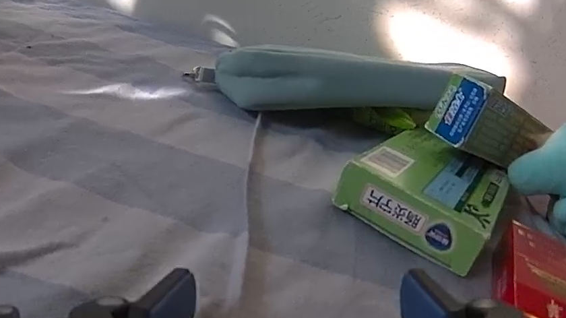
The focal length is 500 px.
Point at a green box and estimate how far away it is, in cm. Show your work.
Pixel: (429, 195)
Endpoints: (356, 157), (492, 228)
Apparent span = sqrt((492 - 356)^2 + (228 - 157)^2) = 153 px
Real span: about 7.7 cm
Depth = focal length * real span / apparent span = 500 * 7.7 / 153 = 25.2 cm
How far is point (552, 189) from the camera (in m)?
0.290
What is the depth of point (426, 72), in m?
0.339
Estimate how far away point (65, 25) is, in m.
0.390
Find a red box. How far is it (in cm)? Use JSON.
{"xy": [542, 275], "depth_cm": 21.7}
